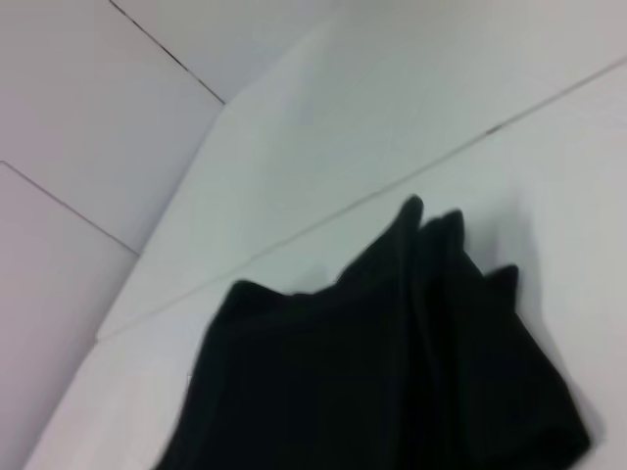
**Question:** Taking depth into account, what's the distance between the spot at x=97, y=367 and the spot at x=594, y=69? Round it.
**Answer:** About 28 inches.

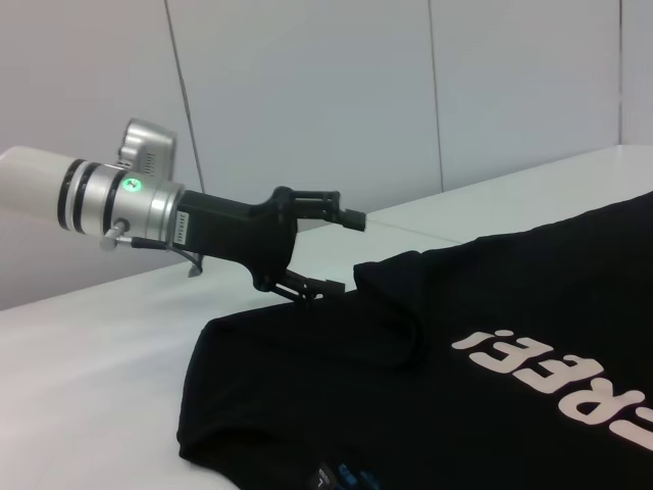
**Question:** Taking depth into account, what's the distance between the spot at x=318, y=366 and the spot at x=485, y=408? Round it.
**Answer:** About 5 inches.

